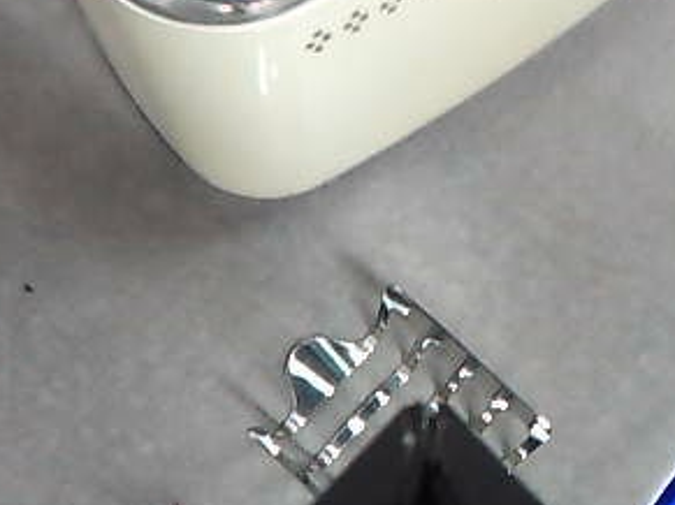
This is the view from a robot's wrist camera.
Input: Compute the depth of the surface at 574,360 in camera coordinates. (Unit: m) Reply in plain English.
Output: It's about 0.442 metres away.
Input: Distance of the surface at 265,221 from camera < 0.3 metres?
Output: No
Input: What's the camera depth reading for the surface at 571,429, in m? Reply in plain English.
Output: About 0.434 metres from the camera.
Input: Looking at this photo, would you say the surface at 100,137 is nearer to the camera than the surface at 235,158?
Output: No
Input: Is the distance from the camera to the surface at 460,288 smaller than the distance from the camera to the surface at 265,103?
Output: No
